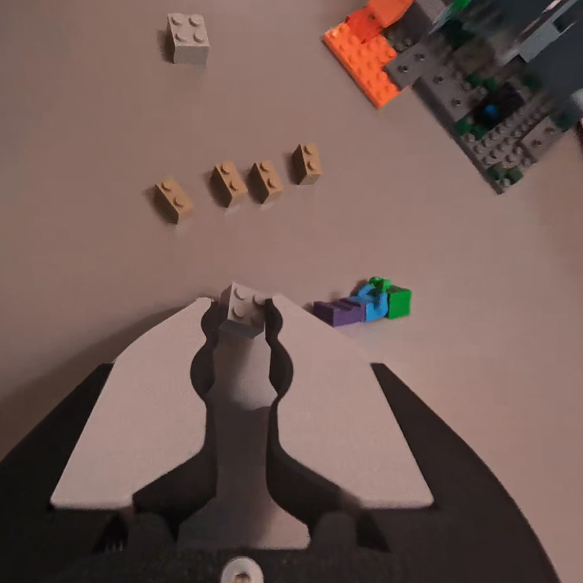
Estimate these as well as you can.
**Point (413, 479) vs point (237, 575), which is nearer the lens?**
point (237, 575)

**How far back from the lens is point (341, 258)?**
18.2 cm

**Can you measure point (260, 350) to point (38, 350)?**
8.6 cm

**Distance of point (260, 350) from the lens?**
15.3 cm

**Give me the depth of point (393, 362).**
17.7 cm

